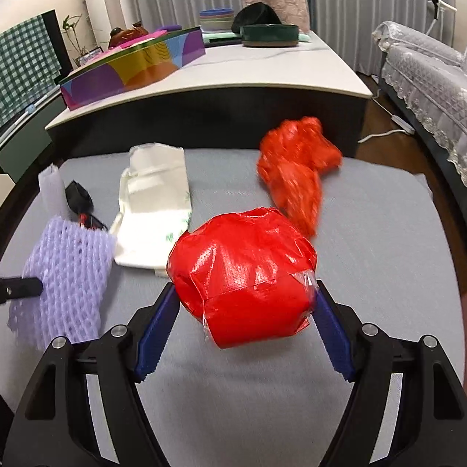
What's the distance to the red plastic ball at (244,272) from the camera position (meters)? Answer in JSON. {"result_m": 0.098}
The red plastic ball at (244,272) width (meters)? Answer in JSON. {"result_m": 0.068}
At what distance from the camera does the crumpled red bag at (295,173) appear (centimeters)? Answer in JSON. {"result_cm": 18.4}
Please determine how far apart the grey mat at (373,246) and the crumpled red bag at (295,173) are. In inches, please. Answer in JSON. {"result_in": 4.2}
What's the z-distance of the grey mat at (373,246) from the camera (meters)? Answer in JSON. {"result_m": 0.197}
